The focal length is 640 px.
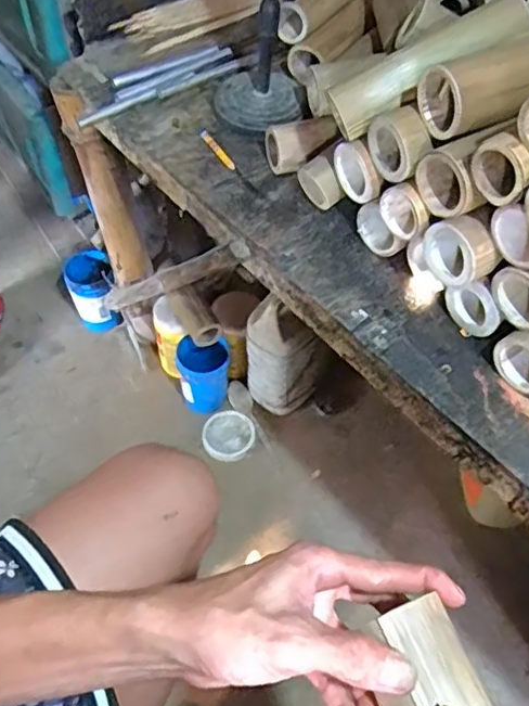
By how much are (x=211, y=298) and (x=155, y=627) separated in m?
0.835

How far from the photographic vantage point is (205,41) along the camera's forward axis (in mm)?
847

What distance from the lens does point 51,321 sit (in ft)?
4.171

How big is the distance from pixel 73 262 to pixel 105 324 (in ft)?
0.457

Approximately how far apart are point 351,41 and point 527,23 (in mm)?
288

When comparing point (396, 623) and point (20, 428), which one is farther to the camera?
point (20, 428)

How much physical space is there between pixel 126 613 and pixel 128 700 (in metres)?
0.291

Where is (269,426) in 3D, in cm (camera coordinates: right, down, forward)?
(0.9, 13.0, 114.1)

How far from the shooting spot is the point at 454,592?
357 millimetres

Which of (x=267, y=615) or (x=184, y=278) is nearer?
(x=267, y=615)

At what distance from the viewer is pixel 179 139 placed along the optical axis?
726mm

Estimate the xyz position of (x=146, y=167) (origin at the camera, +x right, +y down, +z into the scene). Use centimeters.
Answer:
(-13.5, -21.4, 73.2)

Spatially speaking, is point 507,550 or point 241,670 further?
point 507,550

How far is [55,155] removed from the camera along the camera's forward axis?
3.273ft

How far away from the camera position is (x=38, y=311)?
130.0cm

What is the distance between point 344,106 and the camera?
54.9 cm

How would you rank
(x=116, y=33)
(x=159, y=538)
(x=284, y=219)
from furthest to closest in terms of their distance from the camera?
(x=116, y=33) → (x=284, y=219) → (x=159, y=538)

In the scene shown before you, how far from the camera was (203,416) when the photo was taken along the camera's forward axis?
44.18 inches

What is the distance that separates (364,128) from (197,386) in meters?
0.647

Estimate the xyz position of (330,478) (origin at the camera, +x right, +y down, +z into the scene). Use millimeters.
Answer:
(110, 211, 1082)

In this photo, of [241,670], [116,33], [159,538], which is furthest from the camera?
[116,33]

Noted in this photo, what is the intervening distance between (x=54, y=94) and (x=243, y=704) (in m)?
0.837

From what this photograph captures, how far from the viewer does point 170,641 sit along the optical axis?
334mm
